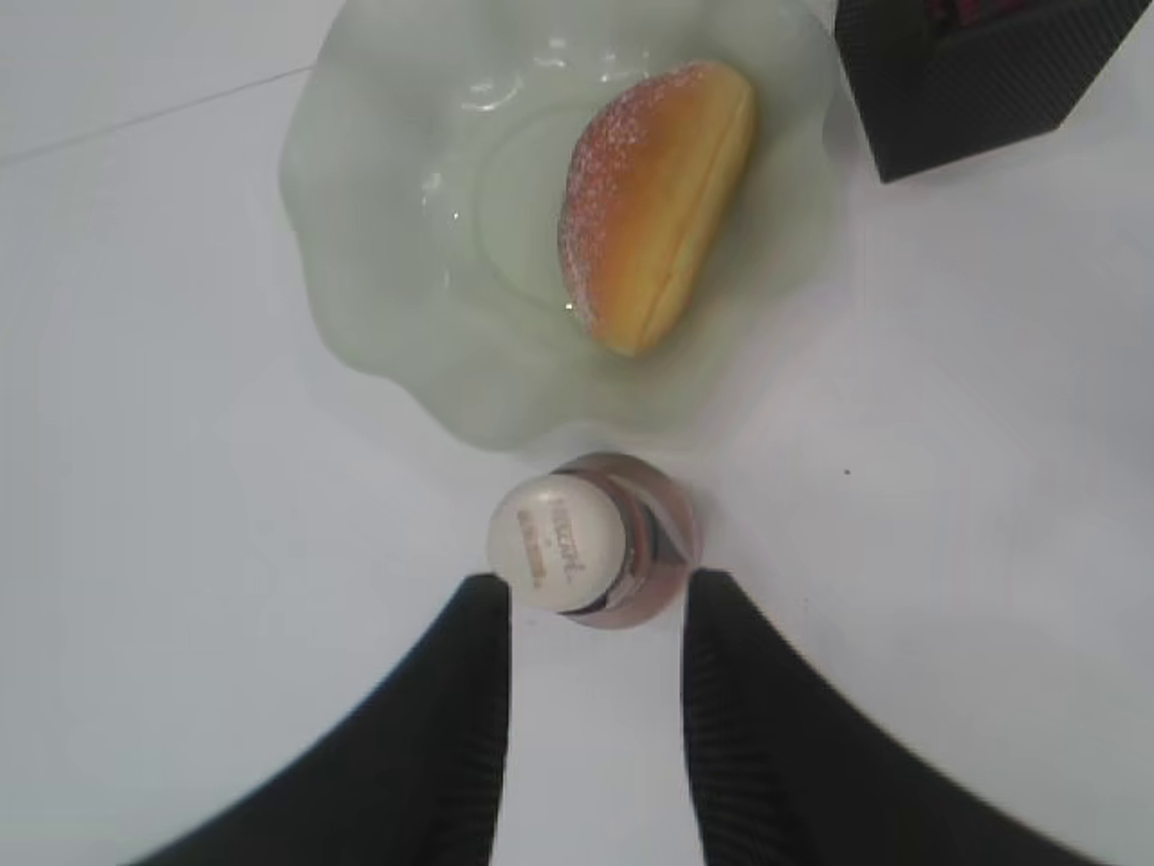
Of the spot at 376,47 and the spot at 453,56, the spot at 453,56 is lower.
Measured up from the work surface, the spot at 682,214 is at 2.2 in.
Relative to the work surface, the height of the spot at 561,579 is 6.5 in.
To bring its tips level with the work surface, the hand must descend 9.7 in.
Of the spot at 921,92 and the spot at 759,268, the spot at 759,268 is lower.
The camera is 14.5 in above the work surface.
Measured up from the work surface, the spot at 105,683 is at 0.0 in.
